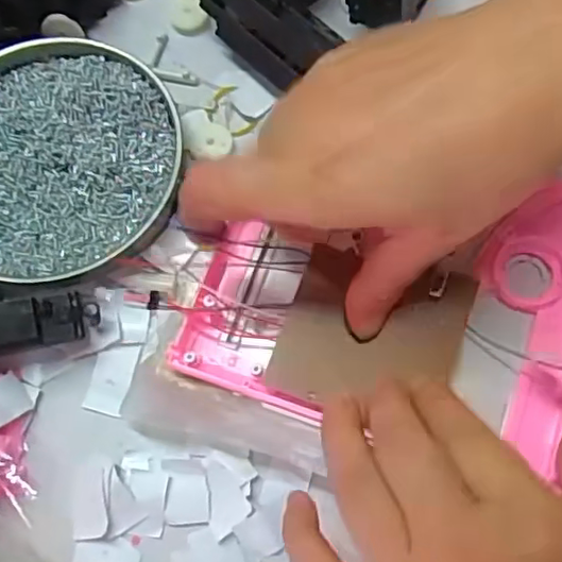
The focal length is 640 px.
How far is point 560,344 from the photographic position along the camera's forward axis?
0.276 metres

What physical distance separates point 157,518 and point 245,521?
4.0cm

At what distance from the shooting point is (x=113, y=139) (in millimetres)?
340

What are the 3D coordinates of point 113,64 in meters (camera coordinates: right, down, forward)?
(-0.089, -0.114, 0.344)

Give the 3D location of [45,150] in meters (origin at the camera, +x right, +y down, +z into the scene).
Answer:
(-0.125, -0.069, 0.342)

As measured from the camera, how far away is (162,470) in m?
0.289

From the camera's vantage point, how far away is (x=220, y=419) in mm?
273

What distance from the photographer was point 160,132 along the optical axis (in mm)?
337

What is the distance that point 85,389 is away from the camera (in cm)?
30.6

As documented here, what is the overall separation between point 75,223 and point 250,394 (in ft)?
0.455

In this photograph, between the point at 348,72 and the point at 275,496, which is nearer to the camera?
the point at 348,72

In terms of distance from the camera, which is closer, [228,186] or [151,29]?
[228,186]

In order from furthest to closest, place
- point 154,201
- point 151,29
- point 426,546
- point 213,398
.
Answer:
point 151,29
point 154,201
point 213,398
point 426,546

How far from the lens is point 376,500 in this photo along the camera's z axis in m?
0.206

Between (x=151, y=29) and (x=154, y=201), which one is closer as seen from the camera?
(x=154, y=201)

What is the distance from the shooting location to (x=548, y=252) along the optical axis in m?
0.284

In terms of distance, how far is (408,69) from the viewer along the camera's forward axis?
0.682 feet

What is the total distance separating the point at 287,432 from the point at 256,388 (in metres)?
0.023

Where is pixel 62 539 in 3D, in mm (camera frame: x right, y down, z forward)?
(-98, 116, 284)

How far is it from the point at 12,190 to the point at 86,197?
3.9cm

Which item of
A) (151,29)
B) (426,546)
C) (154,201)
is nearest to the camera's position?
(426,546)

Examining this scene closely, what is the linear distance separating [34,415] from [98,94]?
0.169m

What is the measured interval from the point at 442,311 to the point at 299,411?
0.074 metres
